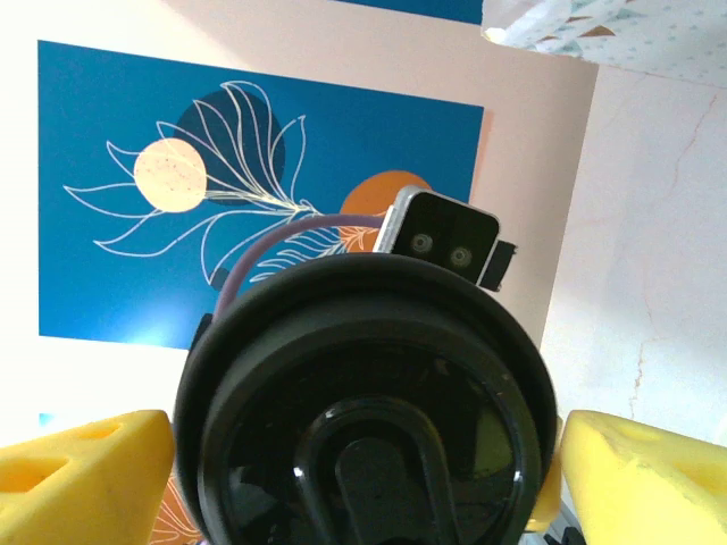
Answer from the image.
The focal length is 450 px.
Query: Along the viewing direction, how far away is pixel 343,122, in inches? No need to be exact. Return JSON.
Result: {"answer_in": 25}
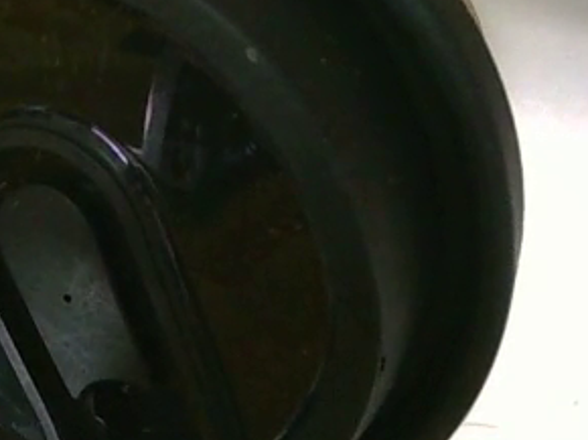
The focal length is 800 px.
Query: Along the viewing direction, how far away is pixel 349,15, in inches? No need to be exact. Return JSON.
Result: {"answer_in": 3}
